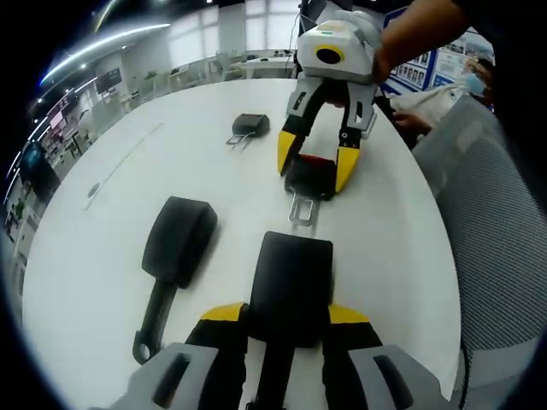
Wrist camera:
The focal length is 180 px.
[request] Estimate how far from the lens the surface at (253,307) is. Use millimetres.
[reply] 98 millimeters
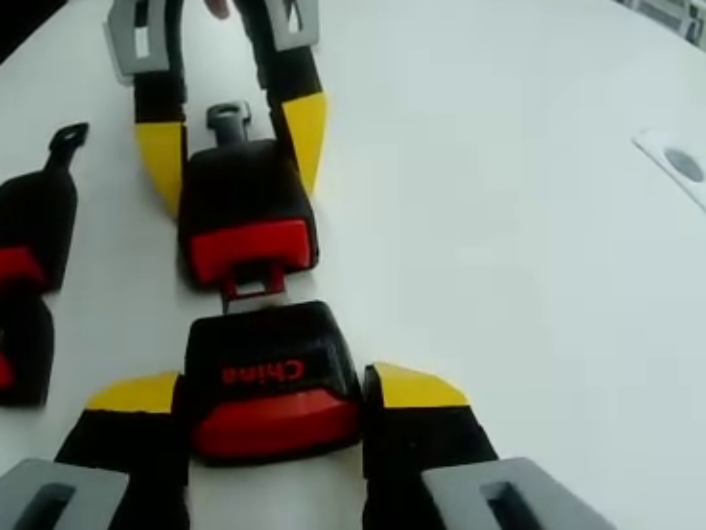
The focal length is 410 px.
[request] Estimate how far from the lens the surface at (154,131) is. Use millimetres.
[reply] 151 millimeters
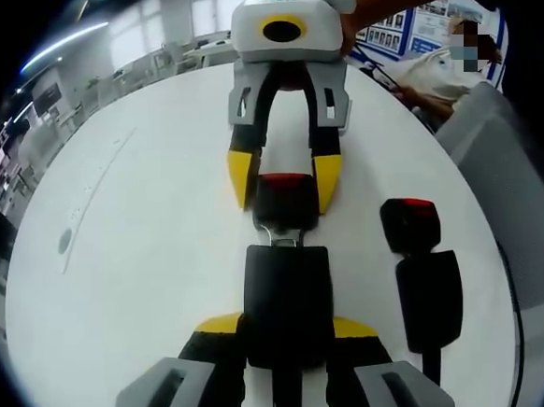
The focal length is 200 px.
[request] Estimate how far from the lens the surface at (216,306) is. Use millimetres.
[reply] 123 millimeters
